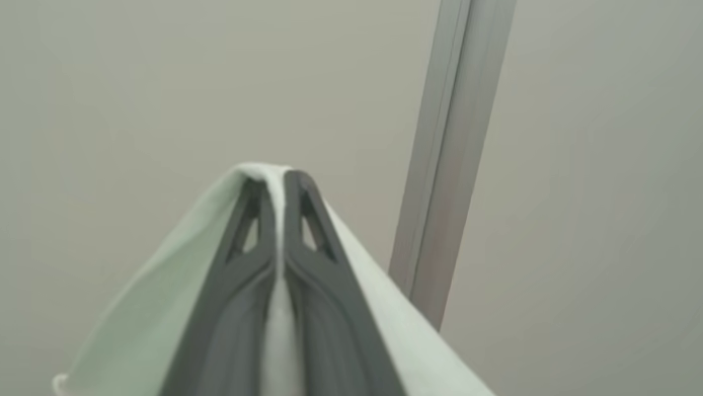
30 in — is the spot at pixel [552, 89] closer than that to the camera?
yes
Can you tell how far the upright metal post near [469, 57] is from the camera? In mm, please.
Approximately 444 mm.
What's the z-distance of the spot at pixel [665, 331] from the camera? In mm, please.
It's about 613 mm away.
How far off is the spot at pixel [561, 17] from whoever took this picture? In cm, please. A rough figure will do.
Maybe 46 cm.
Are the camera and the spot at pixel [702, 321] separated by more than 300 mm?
yes
